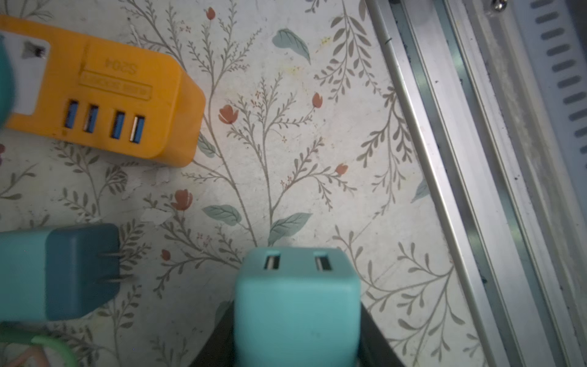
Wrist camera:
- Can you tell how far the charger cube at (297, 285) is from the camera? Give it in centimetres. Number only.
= 6.1
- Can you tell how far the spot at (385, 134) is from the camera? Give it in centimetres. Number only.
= 13.4
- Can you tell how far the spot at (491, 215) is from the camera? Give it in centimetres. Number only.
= 13.7
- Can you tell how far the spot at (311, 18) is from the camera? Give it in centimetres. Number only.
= 13.4
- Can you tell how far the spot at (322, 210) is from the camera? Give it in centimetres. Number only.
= 13.0
